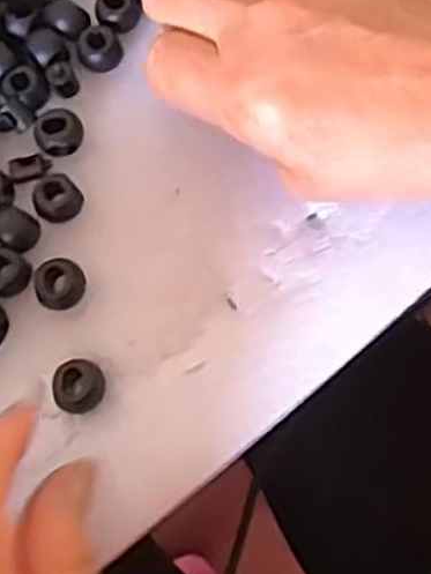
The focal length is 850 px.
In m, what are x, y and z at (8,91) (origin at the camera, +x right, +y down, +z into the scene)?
(-0.078, -0.073, 0.316)

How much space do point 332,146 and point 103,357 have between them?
0.112m

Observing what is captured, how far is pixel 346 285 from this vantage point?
292 mm

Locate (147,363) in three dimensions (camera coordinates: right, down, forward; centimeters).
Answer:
(-2.3, 2.6, 29.8)

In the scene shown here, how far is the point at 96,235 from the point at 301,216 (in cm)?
7.4

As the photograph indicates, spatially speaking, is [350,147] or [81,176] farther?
[81,176]

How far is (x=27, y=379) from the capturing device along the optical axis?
29.8 centimetres

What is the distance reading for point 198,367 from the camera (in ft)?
0.968

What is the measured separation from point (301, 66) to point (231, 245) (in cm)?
8.4

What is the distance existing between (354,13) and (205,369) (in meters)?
0.128

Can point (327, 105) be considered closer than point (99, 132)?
Yes

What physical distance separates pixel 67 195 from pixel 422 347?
0.985 ft

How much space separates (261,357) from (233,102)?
0.093m

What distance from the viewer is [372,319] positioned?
290 millimetres

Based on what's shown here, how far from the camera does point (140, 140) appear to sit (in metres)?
0.313

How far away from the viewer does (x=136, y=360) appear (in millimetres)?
298

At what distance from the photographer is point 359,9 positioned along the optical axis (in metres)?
0.243

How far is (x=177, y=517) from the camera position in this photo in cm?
93.6

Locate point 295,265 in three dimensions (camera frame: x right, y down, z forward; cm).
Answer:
(2.8, -0.8, 29.6)

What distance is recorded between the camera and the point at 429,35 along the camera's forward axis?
244 mm

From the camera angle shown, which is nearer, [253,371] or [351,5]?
[351,5]
